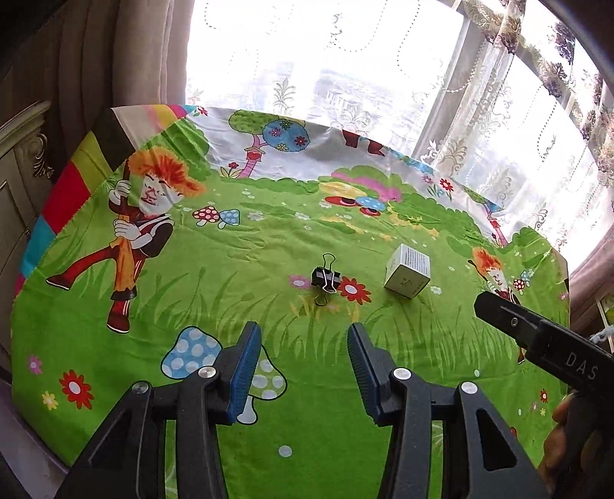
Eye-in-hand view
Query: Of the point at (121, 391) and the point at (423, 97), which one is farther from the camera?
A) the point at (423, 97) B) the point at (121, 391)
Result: A
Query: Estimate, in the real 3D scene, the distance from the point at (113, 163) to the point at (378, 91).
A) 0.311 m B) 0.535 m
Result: B
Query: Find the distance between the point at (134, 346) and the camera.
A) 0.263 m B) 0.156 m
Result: B
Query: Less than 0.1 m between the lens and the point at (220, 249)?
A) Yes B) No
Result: B
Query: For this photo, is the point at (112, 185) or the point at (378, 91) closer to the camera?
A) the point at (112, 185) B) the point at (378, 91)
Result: A
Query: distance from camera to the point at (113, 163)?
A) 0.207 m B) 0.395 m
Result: A
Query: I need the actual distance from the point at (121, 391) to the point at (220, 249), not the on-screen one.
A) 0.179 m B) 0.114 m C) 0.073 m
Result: A
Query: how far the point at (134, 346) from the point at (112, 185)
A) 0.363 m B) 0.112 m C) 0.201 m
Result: C
